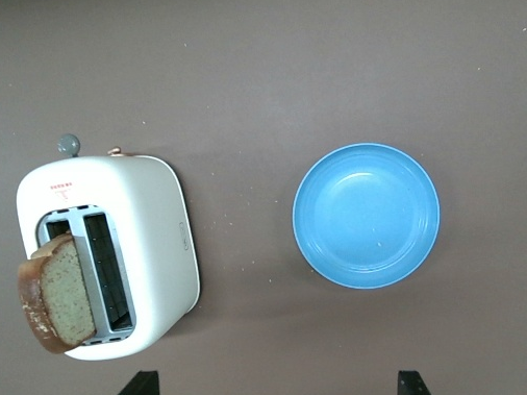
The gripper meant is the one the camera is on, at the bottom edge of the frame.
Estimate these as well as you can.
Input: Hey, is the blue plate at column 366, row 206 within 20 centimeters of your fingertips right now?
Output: no
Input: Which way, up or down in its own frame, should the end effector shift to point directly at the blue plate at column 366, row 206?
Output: up
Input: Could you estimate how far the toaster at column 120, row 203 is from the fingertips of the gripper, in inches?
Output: about 12.8 inches
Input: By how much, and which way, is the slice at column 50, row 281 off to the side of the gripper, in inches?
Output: 9.1 inches left
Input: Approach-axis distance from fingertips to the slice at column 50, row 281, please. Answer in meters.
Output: about 0.213 meters
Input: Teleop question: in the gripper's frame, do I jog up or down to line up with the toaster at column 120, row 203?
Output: up
